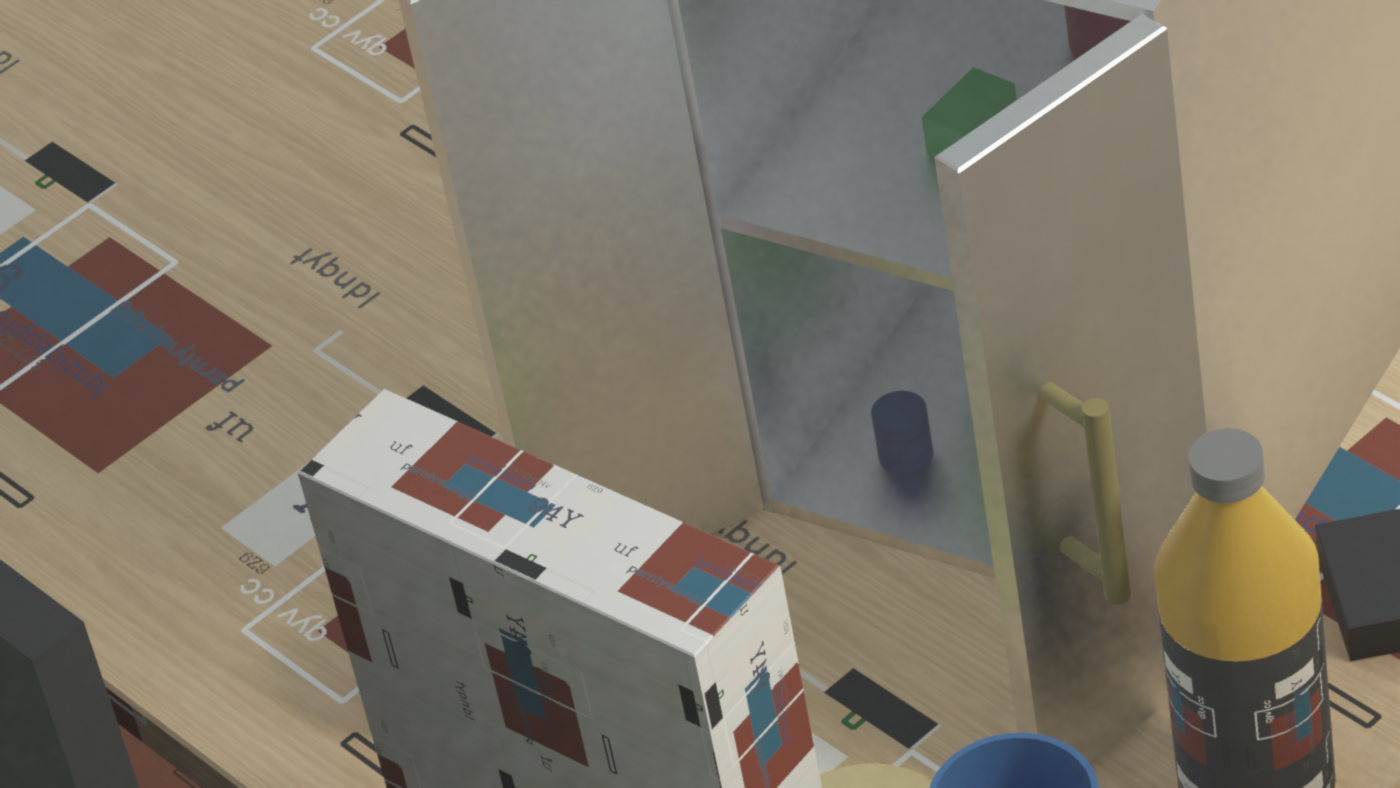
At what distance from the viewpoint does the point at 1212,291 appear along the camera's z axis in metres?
2.061

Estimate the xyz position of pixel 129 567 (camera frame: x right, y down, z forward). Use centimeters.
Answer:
(-27.2, 8.3, 231.5)

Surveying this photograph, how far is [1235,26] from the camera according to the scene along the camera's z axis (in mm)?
2007

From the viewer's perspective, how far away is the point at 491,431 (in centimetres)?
234.7

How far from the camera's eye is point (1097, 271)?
1965mm

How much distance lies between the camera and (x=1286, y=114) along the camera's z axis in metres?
2.086

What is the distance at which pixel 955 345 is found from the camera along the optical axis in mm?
2332

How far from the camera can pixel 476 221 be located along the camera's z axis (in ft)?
6.838

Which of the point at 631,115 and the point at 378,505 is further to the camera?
the point at 631,115

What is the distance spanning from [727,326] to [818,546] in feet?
0.416

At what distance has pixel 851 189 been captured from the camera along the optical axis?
2149mm

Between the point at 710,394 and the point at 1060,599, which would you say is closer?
the point at 1060,599

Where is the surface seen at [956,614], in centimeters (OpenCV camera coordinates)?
(11.7, 10.1, 221.6)

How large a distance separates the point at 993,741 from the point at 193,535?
0.482 metres

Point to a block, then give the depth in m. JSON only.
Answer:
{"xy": [965, 109], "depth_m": 2.143}

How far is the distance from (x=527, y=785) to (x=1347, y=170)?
18.85 inches

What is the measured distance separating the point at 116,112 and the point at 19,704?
3.680 feet

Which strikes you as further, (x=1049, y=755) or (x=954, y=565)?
(x=954, y=565)
